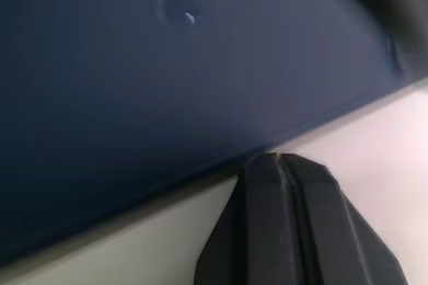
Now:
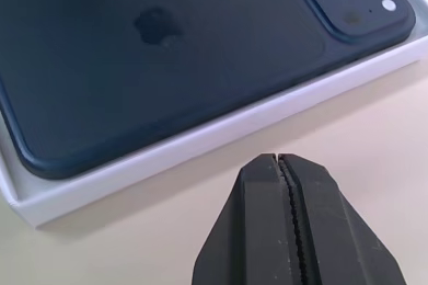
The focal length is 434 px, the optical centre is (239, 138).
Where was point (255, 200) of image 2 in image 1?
on the gripper
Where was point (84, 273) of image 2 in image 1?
out of view
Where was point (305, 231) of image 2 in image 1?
on the gripper
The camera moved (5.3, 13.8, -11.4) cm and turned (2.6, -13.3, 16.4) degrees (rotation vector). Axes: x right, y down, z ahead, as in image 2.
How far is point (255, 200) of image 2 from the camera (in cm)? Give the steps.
Match in image 1: it moves with the camera, so can't triangulate
Depth ≈ 7.4 cm
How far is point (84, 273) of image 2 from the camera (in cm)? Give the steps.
Match in image 1: out of view, so can't triangulate
Depth ≈ 13.4 cm
